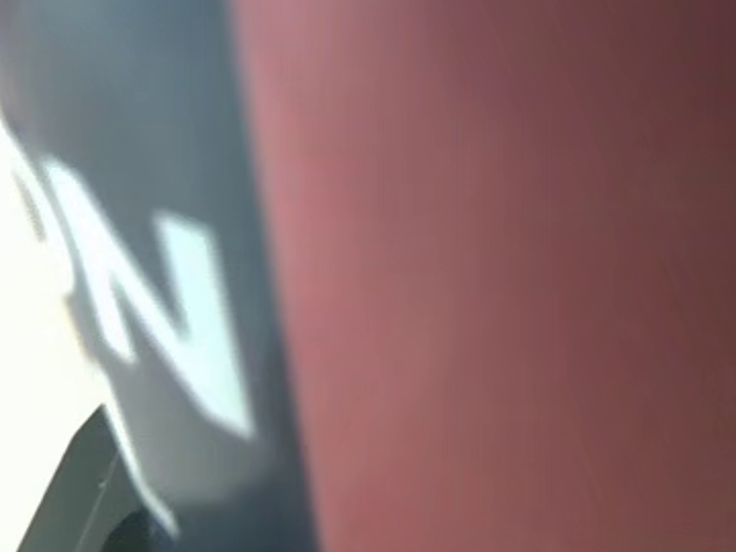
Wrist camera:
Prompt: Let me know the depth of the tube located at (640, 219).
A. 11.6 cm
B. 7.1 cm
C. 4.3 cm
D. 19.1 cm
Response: C.

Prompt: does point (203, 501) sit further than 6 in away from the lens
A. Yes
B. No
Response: B.

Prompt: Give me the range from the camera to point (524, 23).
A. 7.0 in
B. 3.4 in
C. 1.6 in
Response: C.

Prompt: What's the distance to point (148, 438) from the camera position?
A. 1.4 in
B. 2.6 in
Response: B.

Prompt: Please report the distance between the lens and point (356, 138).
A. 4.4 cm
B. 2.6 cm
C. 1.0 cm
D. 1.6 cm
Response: A.

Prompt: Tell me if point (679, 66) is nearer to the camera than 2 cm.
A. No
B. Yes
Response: A.

